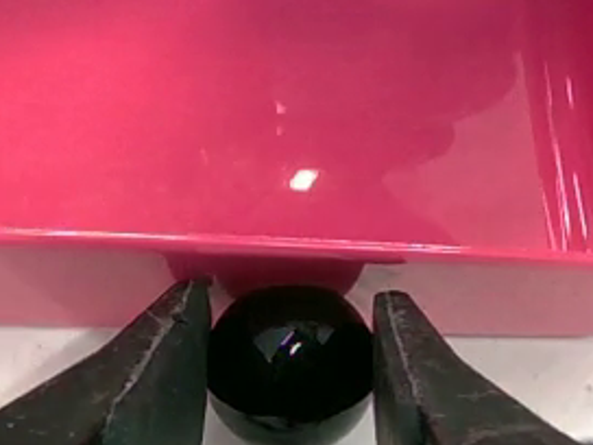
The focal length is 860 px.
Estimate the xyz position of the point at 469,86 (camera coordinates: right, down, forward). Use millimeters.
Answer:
(43, -33, 209)

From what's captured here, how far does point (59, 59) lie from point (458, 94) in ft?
0.306

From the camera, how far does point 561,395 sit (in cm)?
18.6

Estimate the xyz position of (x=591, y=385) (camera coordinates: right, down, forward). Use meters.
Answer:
(0.066, 0.036, 0.189)

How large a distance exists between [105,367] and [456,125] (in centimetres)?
12.3

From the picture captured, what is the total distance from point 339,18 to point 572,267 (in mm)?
91

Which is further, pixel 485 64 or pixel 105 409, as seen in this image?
pixel 485 64

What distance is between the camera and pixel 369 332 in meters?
0.146

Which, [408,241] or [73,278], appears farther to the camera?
[408,241]

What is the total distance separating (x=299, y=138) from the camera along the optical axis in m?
0.195

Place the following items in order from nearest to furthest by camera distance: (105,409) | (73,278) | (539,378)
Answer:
(105,409) < (73,278) < (539,378)

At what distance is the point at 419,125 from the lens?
0.202 metres

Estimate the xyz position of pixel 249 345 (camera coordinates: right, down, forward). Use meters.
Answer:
(-0.007, 0.020, 0.139)

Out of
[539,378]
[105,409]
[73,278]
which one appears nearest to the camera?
[105,409]

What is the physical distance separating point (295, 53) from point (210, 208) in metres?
0.044

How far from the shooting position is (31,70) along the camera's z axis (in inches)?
7.34

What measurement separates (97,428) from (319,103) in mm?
125

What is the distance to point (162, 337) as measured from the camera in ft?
0.383

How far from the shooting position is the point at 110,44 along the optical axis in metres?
0.192

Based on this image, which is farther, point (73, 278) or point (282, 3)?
point (282, 3)

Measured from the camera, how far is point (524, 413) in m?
0.091

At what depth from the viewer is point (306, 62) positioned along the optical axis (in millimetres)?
202
